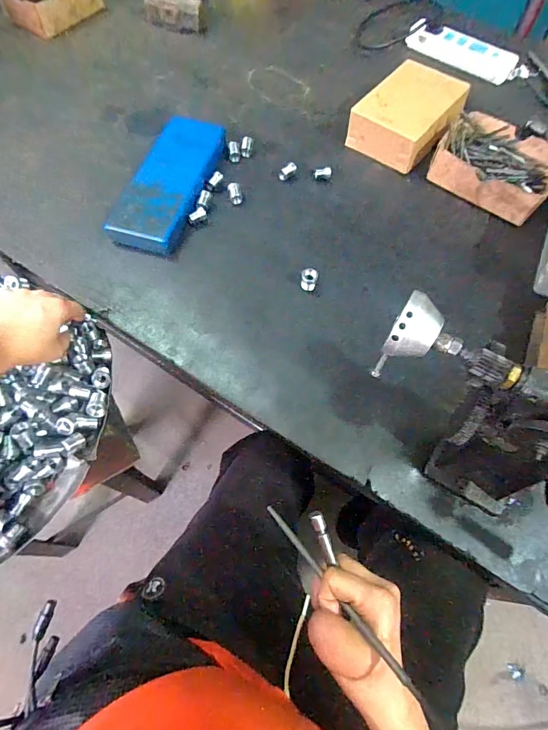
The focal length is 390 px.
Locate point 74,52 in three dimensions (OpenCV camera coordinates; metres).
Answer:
(-0.376, -0.589, 0.736)

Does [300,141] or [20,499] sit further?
[300,141]

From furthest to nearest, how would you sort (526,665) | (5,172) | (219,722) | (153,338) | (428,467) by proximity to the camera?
1. (526,665)
2. (5,172)
3. (153,338)
4. (428,467)
5. (219,722)

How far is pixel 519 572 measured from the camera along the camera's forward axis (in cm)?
38.0

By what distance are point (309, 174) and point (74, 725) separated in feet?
2.284

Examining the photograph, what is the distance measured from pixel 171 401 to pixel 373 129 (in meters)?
0.764

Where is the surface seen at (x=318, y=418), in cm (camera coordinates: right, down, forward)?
(5.1, 6.0, 44.5)

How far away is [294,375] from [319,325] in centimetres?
7.6

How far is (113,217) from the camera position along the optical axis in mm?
511

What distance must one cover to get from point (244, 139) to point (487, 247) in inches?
15.74

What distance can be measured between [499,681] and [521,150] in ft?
3.349

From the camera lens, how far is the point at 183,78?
0.701 m

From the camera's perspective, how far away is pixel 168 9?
2.450ft

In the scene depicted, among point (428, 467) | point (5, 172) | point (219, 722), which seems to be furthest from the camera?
point (5, 172)

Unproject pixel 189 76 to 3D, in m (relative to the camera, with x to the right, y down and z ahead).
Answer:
(-0.152, -0.522, 0.707)

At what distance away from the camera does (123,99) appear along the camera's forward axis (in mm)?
676

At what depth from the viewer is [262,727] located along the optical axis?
32.3 cm

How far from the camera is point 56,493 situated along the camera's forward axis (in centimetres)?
42.6

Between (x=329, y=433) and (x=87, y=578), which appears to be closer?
(x=329, y=433)

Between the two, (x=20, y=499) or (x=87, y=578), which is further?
(x=87, y=578)

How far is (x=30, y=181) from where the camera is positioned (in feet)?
1.887

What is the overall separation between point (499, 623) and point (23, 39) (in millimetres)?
1511

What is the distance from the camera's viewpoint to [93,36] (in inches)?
30.00
